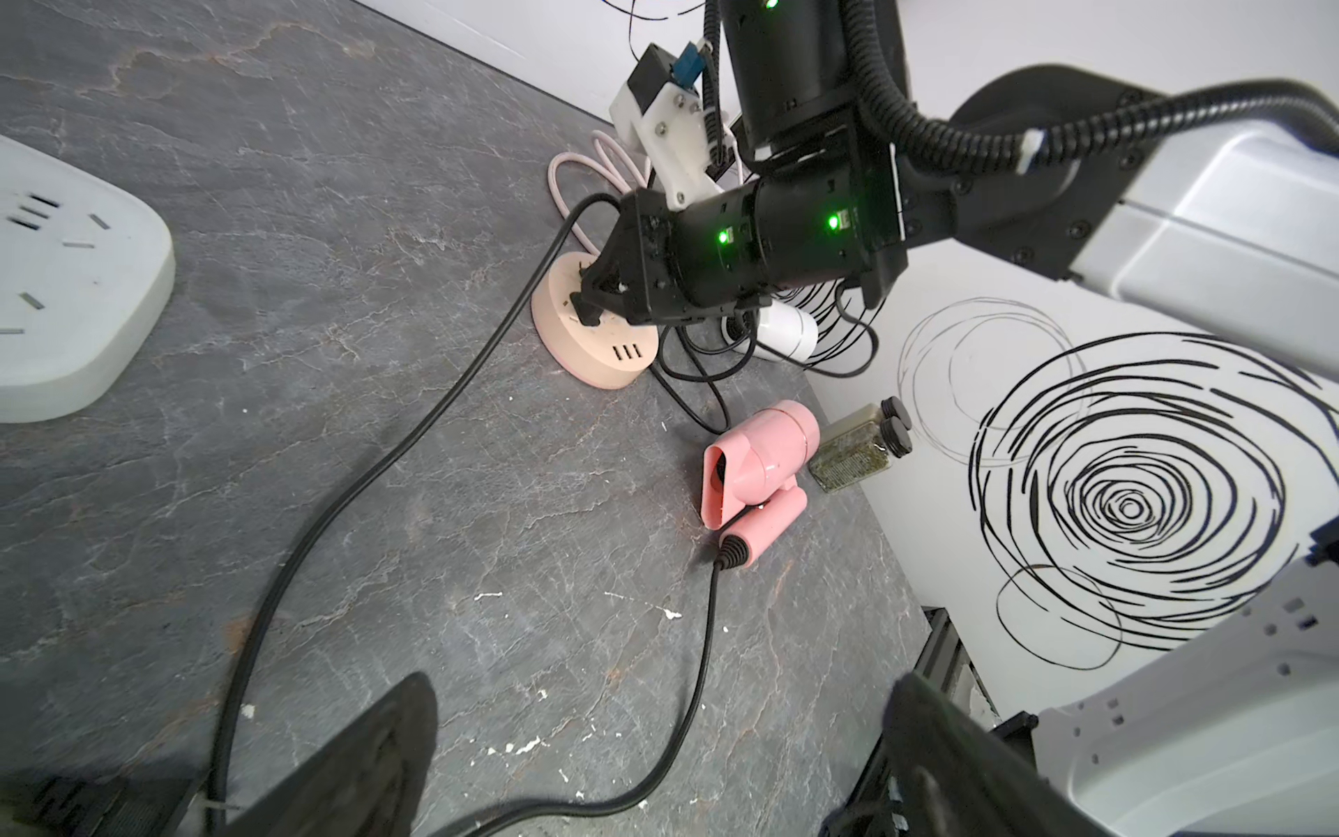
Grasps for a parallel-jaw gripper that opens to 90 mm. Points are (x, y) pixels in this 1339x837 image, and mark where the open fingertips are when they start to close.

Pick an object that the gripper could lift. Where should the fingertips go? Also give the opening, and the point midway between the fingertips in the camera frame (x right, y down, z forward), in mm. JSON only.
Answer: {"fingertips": [[733, 414], [779, 499]], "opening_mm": 84, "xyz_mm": [85, 29, 433]}

